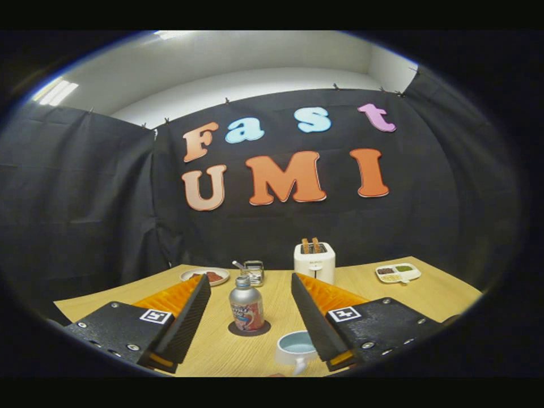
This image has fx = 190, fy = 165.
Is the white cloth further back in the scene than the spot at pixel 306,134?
The camera can't see the white cloth from here.
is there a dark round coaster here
yes
